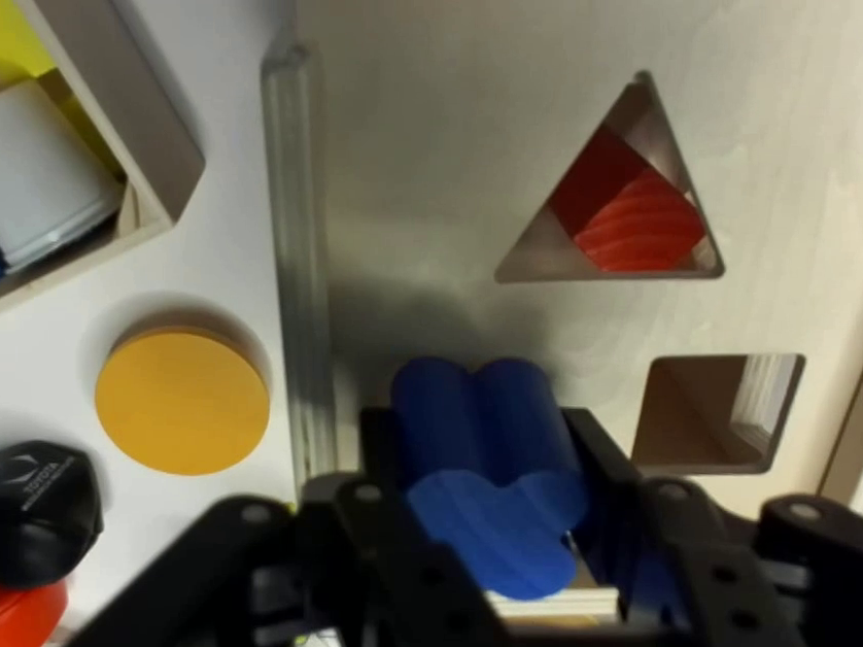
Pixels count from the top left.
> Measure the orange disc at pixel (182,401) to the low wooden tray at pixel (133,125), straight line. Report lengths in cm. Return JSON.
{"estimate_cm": 12.0}
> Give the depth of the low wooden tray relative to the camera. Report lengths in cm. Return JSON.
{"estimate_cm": 22.3}
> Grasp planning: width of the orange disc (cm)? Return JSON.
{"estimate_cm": 7.0}
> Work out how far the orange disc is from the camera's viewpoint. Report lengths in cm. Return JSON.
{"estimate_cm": 30.8}
